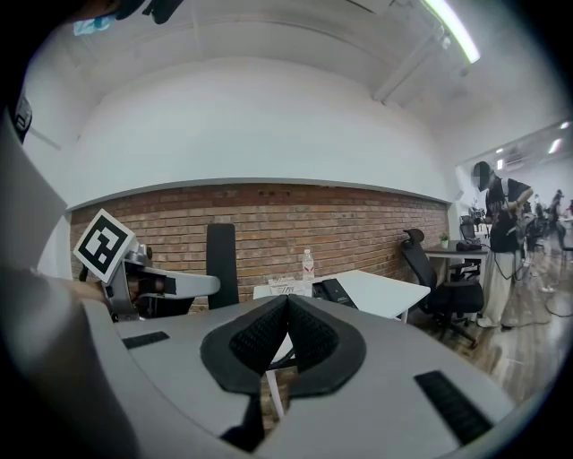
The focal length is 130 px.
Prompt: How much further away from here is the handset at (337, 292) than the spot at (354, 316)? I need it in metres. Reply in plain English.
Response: Around 0.435 m, I think.

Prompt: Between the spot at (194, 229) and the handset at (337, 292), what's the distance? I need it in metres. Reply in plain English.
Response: Close to 0.917 m.

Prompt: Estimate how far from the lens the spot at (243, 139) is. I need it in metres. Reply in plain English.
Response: Maybe 0.780 m.

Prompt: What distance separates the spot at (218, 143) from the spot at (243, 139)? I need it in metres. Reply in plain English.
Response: About 0.173 m.

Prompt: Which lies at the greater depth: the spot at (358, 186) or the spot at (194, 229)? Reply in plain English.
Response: The spot at (358, 186), by depth.

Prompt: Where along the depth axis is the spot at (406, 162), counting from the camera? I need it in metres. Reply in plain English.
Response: Around 1.162 m.

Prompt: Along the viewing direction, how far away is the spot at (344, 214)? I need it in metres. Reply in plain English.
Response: 1.056 m from the camera.

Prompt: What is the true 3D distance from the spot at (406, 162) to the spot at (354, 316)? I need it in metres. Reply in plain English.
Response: Looks like 1.895 m.

